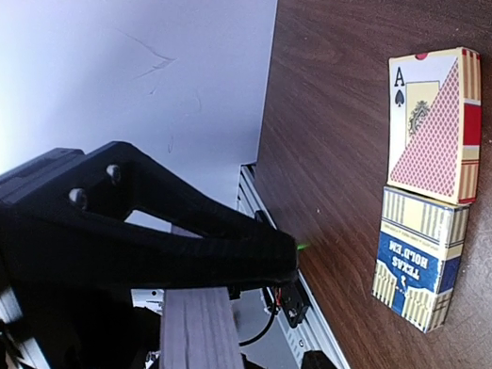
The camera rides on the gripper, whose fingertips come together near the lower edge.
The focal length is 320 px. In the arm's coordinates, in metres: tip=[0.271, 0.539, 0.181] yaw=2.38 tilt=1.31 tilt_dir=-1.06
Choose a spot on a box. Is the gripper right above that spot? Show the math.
Box: pixel (422, 232)
Going straight down, the gripper lands at: (242, 368)
Gap right in the image ≈ -0.061 m (as if seen from straight overhead; perspective puts the point's pixel right of the landing spot)
Gap up in the image ≈ 0.018 m
Image right, in the arm's axes = (cos(yaw), sin(yaw)) = (cos(2.38), sin(2.38)) = (-0.724, 0.690)
Image up, in the arm's axes = (-sin(yaw), cos(yaw)) = (-0.690, -0.724)
Move = gap right · image right + gap up · image up = -0.061 · (-0.724, 0.690) + 0.018 · (-0.690, -0.724) = (0.032, -0.055) m
Goal = tip + move = (0.271, 0.539) + (0.032, -0.055) = (0.303, 0.484) m
Length of the move = √(0.032² + (-0.055)²) = 0.064 m
Lined up (within 0.02 m)? 0.064 ≥ 0.02, so no
